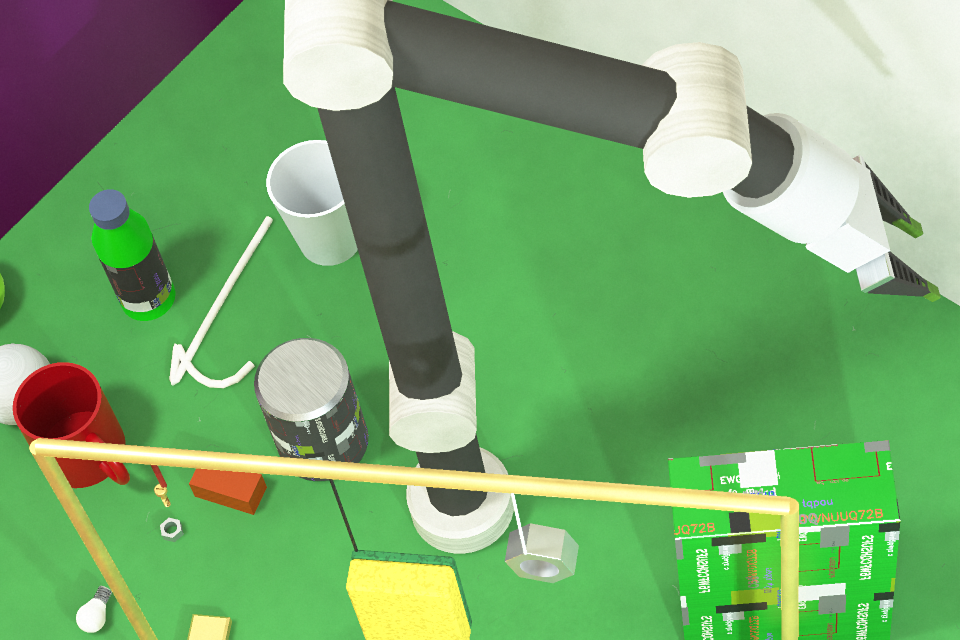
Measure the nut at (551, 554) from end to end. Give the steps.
Real size ≈ 4.4 cm
Endpoints: (507, 547), (576, 559)
Size in pixels = √((576 - 507)² + (559 - 547)²) = 70 px
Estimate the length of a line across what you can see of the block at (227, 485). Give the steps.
Real size ≈ 5.9 cm
Endpoints: (193, 474), (262, 496)
Size in pixels = √((262 - 193)² + (496 - 474)²) = 72 px
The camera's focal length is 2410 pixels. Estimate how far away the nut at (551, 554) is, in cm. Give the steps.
Depth = focal length × real size / size in pixels = 2410 × 4.4 / 70 = 151.5 cm
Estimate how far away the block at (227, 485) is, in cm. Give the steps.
Depth = focal length × real size / size in pixels = 2410 × 5.9 / 72 = 197.5 cm
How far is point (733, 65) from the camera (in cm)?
141.9
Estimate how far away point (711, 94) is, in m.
1.396
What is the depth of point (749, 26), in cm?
184.5
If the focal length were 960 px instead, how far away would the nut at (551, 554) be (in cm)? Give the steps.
Depth = focal length × real size / size in pixels = 960 × 4.4 / 70 = 60.3 cm
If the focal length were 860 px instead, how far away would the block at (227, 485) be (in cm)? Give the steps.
Depth = focal length × real size / size in pixels = 860 × 5.9 / 72 = 70.5 cm
